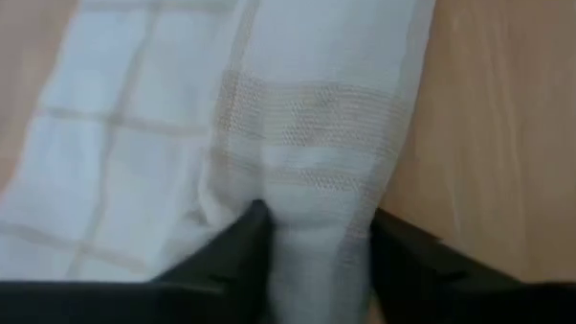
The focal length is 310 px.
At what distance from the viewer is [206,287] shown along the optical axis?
56mm

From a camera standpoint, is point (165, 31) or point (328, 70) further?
point (165, 31)

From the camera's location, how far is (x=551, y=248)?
96mm

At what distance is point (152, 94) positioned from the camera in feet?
0.478

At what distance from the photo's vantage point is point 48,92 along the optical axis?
164 millimetres

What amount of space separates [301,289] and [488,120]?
87 mm

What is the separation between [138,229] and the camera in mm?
135

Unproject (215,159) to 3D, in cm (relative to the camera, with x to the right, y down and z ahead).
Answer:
(-2.8, -0.1, 12.1)

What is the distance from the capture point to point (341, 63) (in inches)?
4.26

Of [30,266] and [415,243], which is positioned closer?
[415,243]

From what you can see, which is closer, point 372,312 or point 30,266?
point 372,312

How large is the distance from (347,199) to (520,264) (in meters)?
0.058

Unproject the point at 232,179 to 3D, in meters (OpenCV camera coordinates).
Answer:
(-0.021, 0.007, 0.119)

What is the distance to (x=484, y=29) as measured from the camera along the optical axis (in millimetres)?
116

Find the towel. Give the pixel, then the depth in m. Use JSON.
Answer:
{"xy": [263, 137], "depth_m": 0.115}

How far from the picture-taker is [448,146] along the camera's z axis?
110 mm

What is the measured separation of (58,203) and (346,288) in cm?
14.1

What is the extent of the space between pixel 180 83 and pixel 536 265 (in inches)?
5.98
